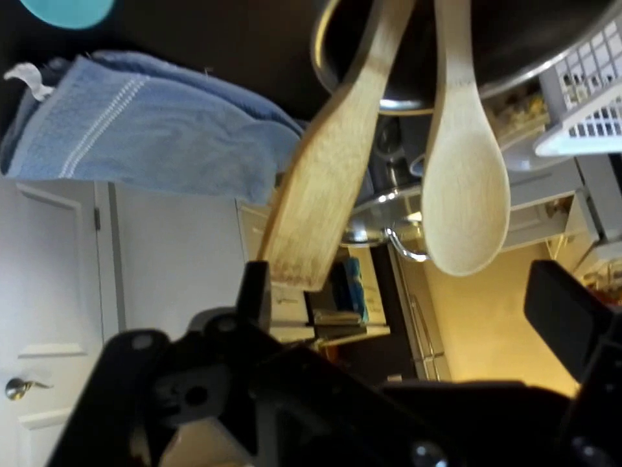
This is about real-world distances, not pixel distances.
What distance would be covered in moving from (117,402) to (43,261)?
200.5 centimetres

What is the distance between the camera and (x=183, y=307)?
1.982 metres

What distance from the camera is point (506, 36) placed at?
25.0 cm

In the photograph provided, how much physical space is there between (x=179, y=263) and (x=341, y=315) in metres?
0.968

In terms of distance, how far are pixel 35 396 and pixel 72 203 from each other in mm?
802

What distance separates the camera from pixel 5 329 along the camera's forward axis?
1624 millimetres

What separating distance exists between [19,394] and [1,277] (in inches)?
16.02

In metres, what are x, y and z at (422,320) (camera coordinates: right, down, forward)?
(0.872, 0.685, 3.722)

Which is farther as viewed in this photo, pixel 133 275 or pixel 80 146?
pixel 133 275

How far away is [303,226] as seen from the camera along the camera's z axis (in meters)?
0.238

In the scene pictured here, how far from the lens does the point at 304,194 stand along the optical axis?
23.2 centimetres

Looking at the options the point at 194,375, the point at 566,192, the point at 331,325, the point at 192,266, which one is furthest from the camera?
the point at 331,325

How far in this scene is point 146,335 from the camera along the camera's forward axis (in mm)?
108

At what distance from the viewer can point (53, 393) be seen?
1.714 metres

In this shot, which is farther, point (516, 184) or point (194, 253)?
point (194, 253)

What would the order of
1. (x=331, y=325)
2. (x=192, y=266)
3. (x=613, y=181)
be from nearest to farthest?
(x=613, y=181) < (x=192, y=266) < (x=331, y=325)

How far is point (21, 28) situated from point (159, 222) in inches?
71.96

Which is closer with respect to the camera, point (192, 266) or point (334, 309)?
point (192, 266)

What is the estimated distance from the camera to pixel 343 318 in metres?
2.605

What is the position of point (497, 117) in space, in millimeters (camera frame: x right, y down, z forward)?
(249, -155, 632)

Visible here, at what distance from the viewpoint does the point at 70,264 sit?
6.390ft

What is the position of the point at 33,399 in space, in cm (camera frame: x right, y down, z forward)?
(-95.6, 57.1, 164.4)

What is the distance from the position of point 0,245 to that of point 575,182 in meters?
1.913
